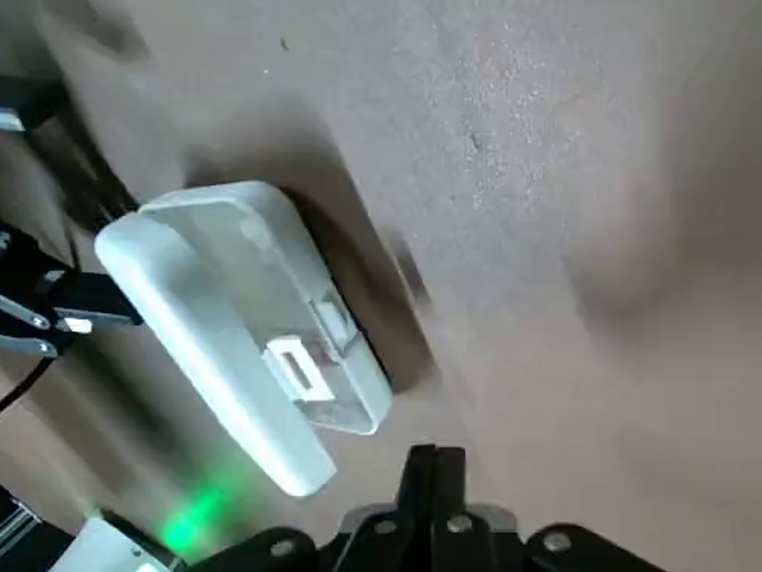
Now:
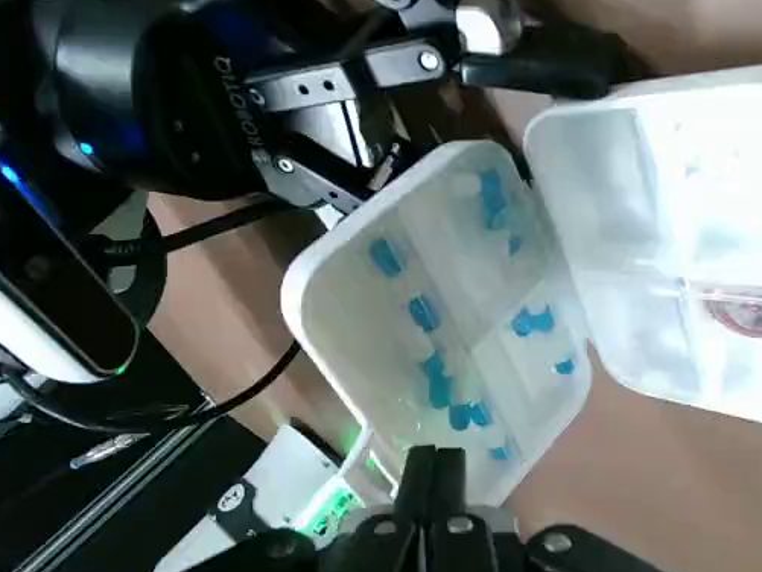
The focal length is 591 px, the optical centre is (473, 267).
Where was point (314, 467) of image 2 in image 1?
[122, 558]
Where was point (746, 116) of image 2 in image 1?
[239, 214]
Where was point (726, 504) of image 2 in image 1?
hidden
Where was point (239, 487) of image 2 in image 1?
out of view
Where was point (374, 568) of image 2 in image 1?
on the gripper
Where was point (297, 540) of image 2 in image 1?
on the gripper
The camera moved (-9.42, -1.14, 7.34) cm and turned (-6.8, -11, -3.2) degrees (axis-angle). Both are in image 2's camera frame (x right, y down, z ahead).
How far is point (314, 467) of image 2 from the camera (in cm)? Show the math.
Same point in image 1: (122, 558)
Lens distortion: small
Corrected for the turn = (122, 558) rotated by (6.8, 11, 3.2) degrees = (261, 440)
Disparity in x = 261 - 314 = -53 px
Pixels from centre = 261 - 473 = -212 px
Depth = (focal length × move right - pixels from centre × move ahead) / disparity = (591 × (-9.42) - (-212) × 7.34) / (-53) = (-5567.22 - (-1556.08)) / (-53) = -4011.14 / (-53) = 75.7 cm
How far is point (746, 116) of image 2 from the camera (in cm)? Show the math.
Same point in image 1: (239, 214)
Lens distortion: small
Corrected for the turn = (239, 214) rotated by (6.8, 11, 3.2) degrees = (364, 137)
Disparity in x = 364 - 746 = -382 px
Pixels from centre = 364 - 473 = -109 px
Depth = (focal length × move right - pixels from centre × move ahead) / disparity = (591 × (-9.42) - (-109) × 7.34) / (-382) = (-5567.22 - (-800.06)) / (-382) = -4767.16 / (-382) = 12.5 cm
